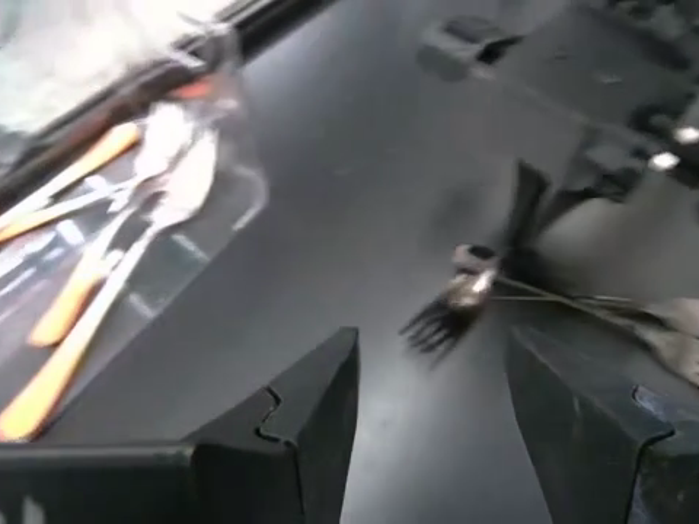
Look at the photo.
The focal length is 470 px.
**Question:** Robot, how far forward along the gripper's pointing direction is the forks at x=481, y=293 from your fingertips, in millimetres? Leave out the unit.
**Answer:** 151

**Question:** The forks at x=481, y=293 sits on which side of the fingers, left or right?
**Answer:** right

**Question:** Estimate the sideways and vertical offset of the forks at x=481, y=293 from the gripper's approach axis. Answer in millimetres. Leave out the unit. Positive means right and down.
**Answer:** (41, 50)

